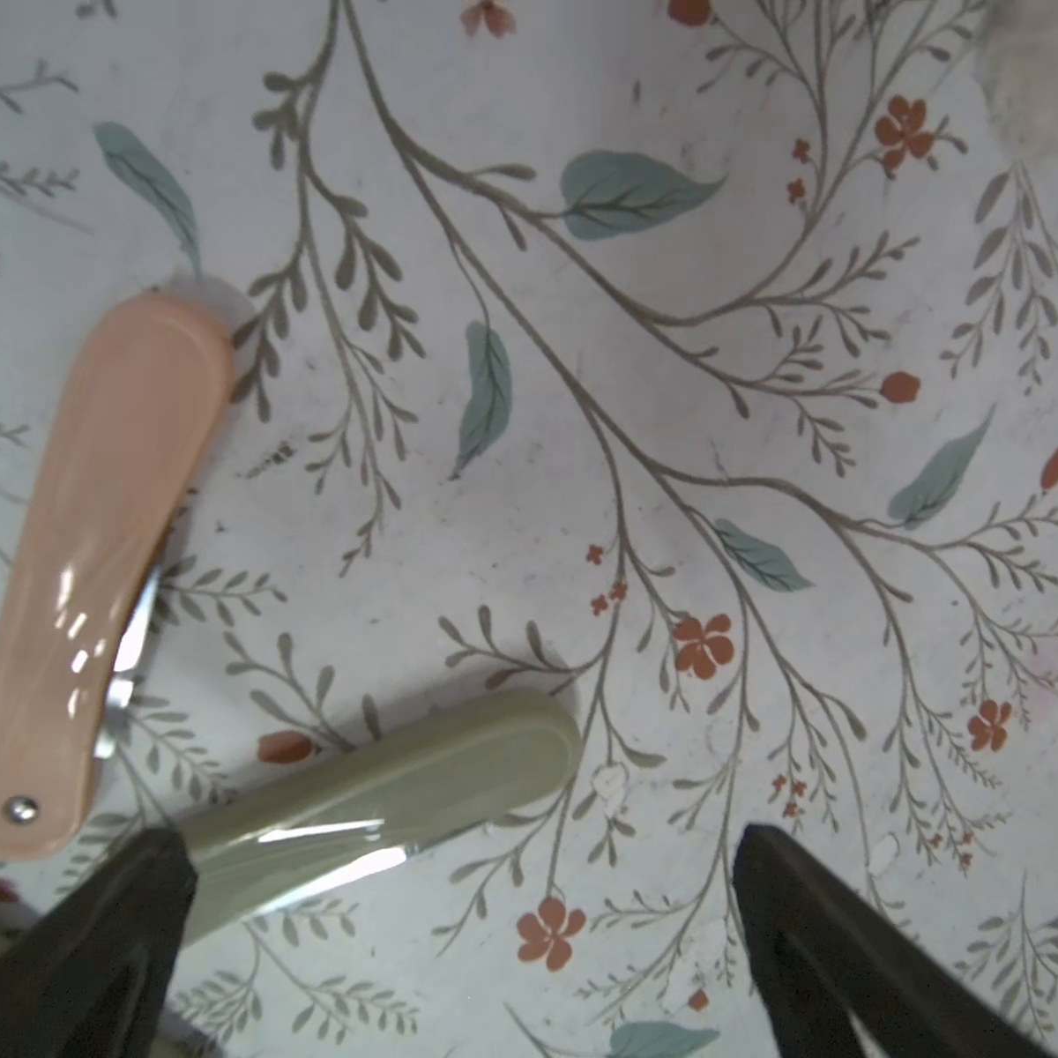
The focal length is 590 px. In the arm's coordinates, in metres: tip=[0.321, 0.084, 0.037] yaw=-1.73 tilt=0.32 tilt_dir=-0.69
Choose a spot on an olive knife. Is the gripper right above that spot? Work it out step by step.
Olive knife: at (384, 787)
Spot straight below the gripper: (455, 761)
Offset right in the picture ≈ -0.014 m
Offset up in the picture ≈ -0.005 m
Picture right, in the arm's axes = (cos(yaw), sin(yaw)) = (cos(-1.73), sin(-1.73)) = (-0.159, -0.987)
Picture up, in the arm's axes = (-sin(yaw), cos(yaw)) = (0.987, -0.159)
Move = offset right * picture right + offset up * picture up = -0.014 * (-0.159, -0.987) + (-0.005) * (0.987, -0.159) = (-0.003, 0.015) m
Goal = tip + move = (0.321, 0.084) + (-0.003, 0.015) = (0.318, 0.099) m
Distance to move = sqrt((-0.003)^2 + 0.015^2) = 0.015 m
Lined up (within 0.02 m)? 0.015 < 0.02, so yes
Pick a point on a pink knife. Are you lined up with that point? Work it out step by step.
Pink knife: at (102, 569)
Spot straight below the gripper: (455, 761)
Offset right in the picture ≈ -0.060 m
Offset up in the picture ≈ 0.042 m
Picture right, in the arm's axes = (cos(yaw), sin(yaw)) = (cos(-1.73), sin(-1.73)) = (-0.159, -0.987)
Picture up, in the arm's axes = (-sin(yaw), cos(yaw)) = (0.987, -0.159)
Move = offset right * picture right + offset up * picture up = -0.060 * (-0.159, -0.987) + 0.042 * (0.987, -0.159) = (0.051, 0.053) m
Goal = tip + move = (0.321, 0.084) + (0.051, 0.053) = (0.372, 0.137) m
Distance to move = sqrt(0.051^2 + 0.053^2) = 0.074 m
Lined up (within 0.02 m)? 0.074 >= 0.02, so no
